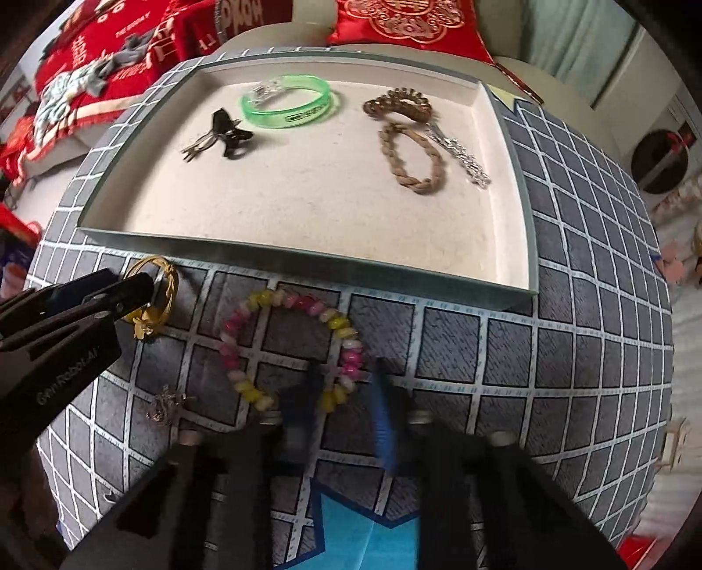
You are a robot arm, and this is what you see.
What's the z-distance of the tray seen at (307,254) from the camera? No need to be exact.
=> 11cm.
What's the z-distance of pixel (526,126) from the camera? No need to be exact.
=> 19cm.
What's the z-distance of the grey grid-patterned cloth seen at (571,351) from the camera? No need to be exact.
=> 13cm.
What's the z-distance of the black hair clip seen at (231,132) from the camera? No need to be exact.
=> 15cm.
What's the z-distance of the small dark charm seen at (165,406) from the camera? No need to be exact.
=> 12cm.
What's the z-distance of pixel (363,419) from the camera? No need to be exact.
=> 12cm.
